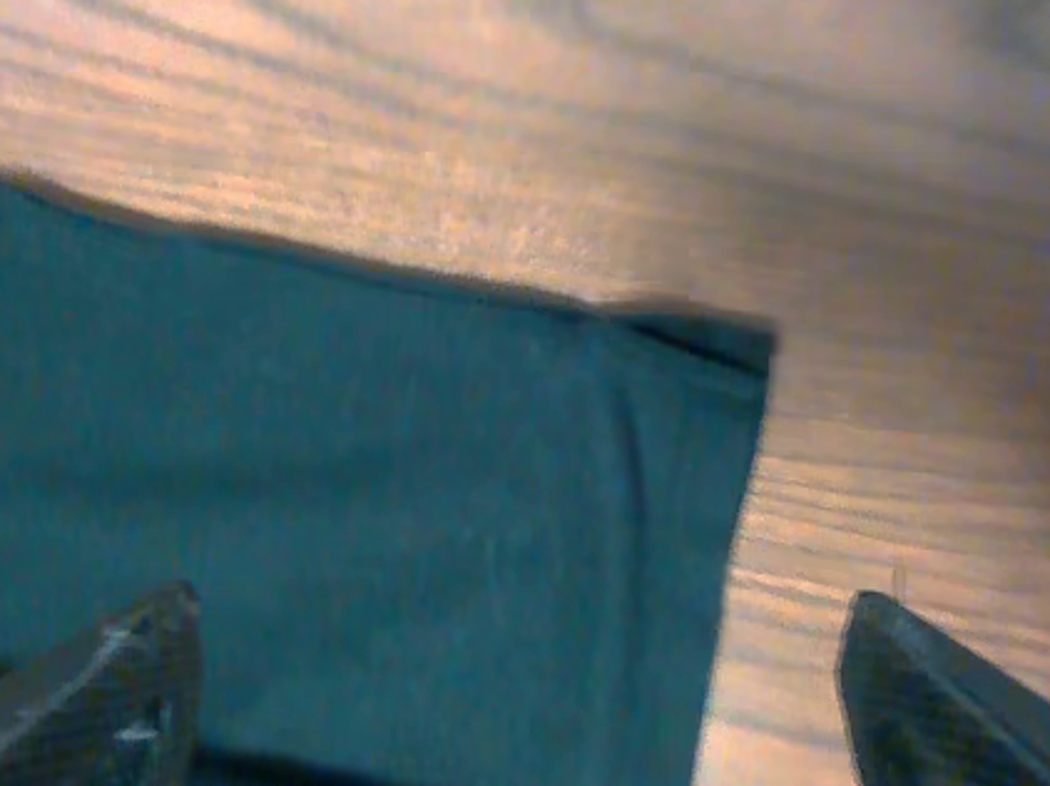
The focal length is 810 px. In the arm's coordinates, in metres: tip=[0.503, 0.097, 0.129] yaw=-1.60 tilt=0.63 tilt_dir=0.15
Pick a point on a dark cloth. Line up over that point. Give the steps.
Dark cloth: at (73, 409)
Where the gripper would land: (585, 571)
Gap right in the picture ≈ -0.160 m
Gap up in the picture ≈ 0.045 m
Picture right, in the arm's axes = (cos(yaw), sin(yaw)) = (cos(-1.60), sin(-1.60)) = (-0.029, -1.000)
Picture up, in the arm's axes = (-sin(yaw), cos(yaw)) = (1.000, -0.029)
Move = gap right × picture right + gap up × picture up = -0.160 × (-0.029, -1.000) + 0.045 × (1.000, -0.029) = (0.050, 0.159) m
Goal = tip + move = (0.503, 0.097) + (0.050, 0.159) = (0.553, 0.256) m
Distance to move = √(0.050² + 0.159²) = 0.167 m
Lined up before moving (within 0.02 m)? 0.167 ≥ 0.02, so no
